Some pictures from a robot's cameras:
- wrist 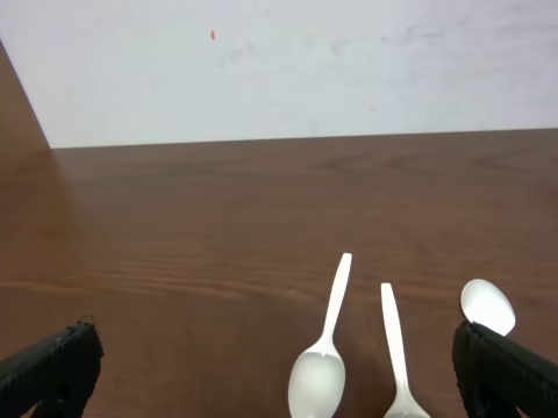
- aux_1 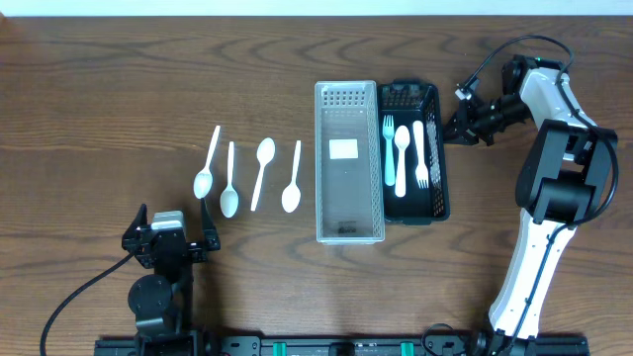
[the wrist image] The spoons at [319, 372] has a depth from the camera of ten inches.
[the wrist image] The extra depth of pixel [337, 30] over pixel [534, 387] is eighteen inches.
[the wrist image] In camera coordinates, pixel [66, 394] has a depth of three inches.
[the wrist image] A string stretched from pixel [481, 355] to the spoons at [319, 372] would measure eight inches.
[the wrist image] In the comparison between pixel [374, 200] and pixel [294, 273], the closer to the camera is pixel [294, 273].
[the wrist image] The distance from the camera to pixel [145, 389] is eleven inches.
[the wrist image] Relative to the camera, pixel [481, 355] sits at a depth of three inches.
